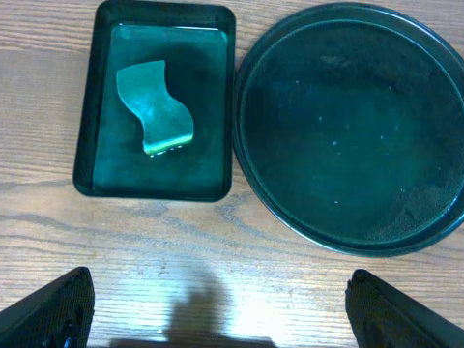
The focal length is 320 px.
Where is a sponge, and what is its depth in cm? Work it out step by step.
Position in the image: (155, 106)
Endpoints: (136, 64), (173, 147)
Size in the image = sqrt((173 - 136)^2 + (147 - 64)^2) = 91 px
True size ≈ 11.9 cm
Distance from the camera = focal length * true size / size in the image = 320 * 11.9 / 91 = 41.8 cm
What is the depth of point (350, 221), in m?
0.407
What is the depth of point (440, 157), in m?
0.430
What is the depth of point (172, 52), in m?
0.444
